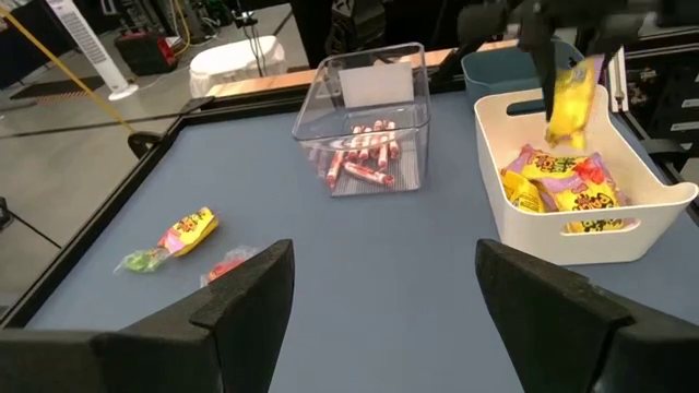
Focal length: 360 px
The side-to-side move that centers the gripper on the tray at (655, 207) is 8.5 in to the right.
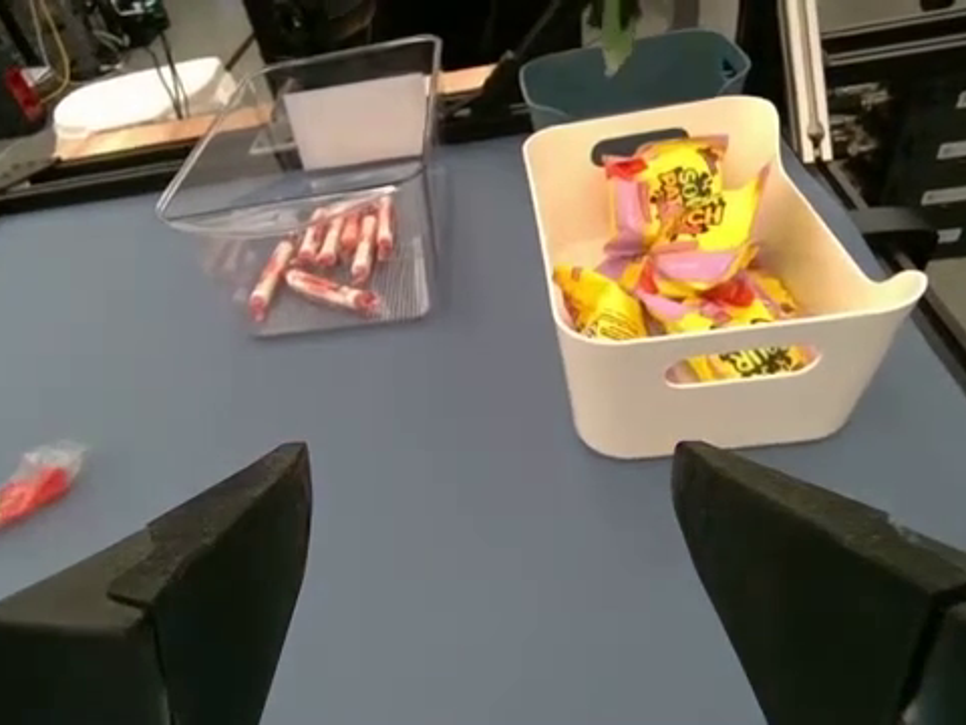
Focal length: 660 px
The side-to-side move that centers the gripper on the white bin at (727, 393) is 4.3 in to the right.
